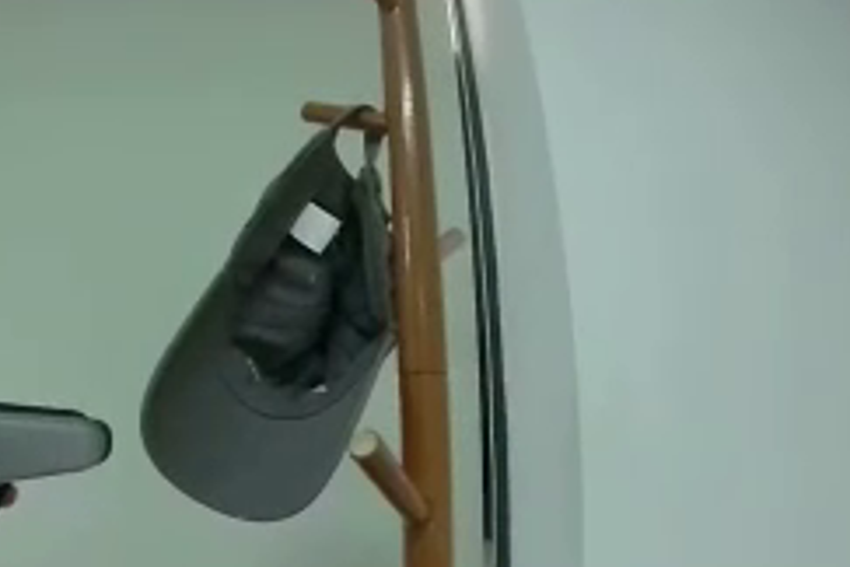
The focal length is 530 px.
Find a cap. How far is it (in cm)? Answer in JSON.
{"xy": [274, 376], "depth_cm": 35.4}
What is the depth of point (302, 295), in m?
0.36
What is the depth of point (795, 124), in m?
0.72
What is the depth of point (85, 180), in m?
0.82
